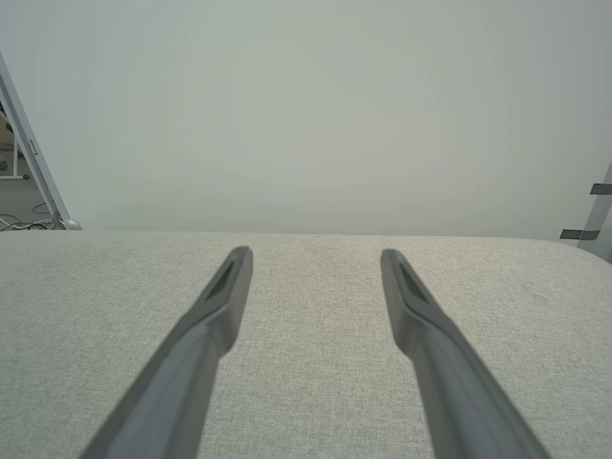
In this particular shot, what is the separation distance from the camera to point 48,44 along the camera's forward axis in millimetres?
621

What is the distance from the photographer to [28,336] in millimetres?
304

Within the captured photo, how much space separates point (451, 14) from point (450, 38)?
0.106ft

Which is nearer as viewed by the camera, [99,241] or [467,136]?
[99,241]

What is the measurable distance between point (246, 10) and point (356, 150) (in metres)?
0.304

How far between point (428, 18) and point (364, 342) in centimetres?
48.9

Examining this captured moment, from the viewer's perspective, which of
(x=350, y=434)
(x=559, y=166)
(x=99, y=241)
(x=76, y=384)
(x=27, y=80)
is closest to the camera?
(x=350, y=434)

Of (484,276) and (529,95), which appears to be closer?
(484,276)

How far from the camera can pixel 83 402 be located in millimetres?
244

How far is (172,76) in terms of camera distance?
607mm

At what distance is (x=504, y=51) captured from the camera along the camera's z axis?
48.7 cm

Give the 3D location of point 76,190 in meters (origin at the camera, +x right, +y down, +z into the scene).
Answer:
(-0.579, -0.098, 0.798)

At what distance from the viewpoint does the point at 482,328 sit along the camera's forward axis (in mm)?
300

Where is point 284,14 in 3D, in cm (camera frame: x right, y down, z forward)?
(-3.5, -35.4, 52.2)

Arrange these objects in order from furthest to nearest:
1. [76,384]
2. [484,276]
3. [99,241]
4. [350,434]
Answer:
1. [99,241]
2. [484,276]
3. [76,384]
4. [350,434]

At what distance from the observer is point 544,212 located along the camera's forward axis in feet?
1.952

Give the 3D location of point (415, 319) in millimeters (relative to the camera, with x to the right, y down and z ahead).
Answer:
(27, 22, 80)

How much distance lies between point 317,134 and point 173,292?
395 millimetres

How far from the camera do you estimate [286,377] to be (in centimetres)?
25.8

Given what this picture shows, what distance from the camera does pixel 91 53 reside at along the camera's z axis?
24.24 inches

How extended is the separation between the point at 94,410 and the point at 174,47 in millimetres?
588

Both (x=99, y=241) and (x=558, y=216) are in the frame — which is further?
(x=558, y=216)

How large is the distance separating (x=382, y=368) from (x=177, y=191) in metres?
0.626
